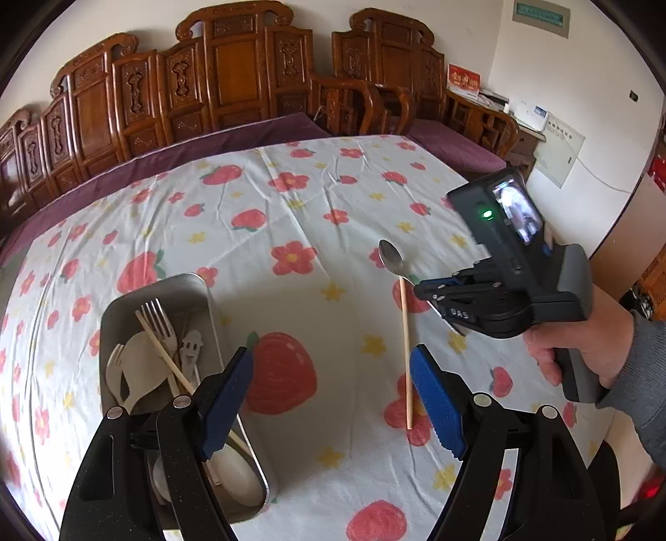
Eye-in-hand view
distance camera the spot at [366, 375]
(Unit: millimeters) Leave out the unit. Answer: 220
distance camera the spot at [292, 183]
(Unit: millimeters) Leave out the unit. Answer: 406
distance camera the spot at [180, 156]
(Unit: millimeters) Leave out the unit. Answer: 722
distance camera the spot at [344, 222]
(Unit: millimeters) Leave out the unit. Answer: 348
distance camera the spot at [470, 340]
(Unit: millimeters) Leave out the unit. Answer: 247
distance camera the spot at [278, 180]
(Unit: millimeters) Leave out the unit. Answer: 408
